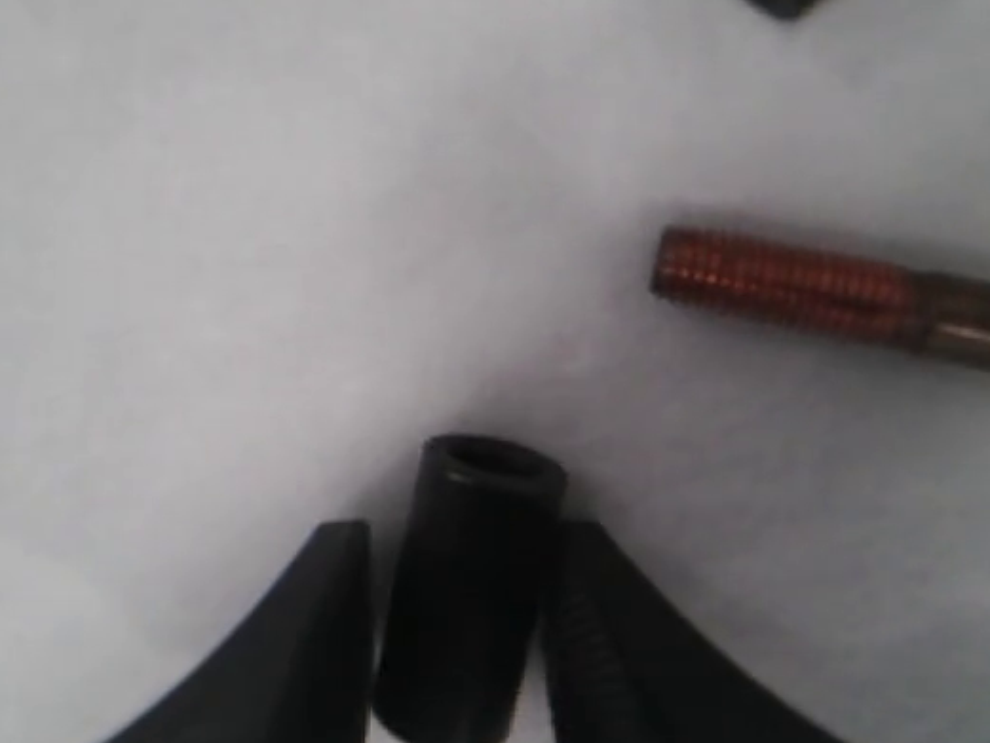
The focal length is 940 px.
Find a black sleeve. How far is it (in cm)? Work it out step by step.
Pixel: (472, 637)
Edge pixels: (394, 579), (537, 612)
Size in the image = √((537 − 394)² + (612 − 579)²) = 147 px
Actual size ≈ 1.7 cm
Distance = focal length × actual size ÷ size in the image = 940 × 1.7 ÷ 147 = 10.9 cm
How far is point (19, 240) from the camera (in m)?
0.120
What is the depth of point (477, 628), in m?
0.107
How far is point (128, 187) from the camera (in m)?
0.118
